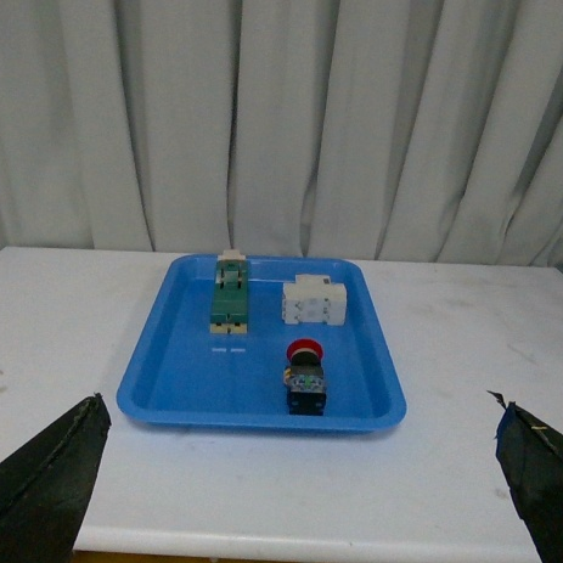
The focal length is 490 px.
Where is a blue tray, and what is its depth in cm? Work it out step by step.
Location: (180, 389)
Edge pixels: (140, 338), (388, 349)
Apparent span = √((388 - 140)² + (349 - 338)²) = 248 px
Physical span ≈ 25.9 cm
Depth = focal length · physical span / apparent span = 490 · 25.9 / 248 = 51.2 cm
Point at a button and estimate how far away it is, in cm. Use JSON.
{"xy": [304, 378], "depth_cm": 45.9}
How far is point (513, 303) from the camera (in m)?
0.655
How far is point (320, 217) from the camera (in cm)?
70.2
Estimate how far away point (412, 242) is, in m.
0.728
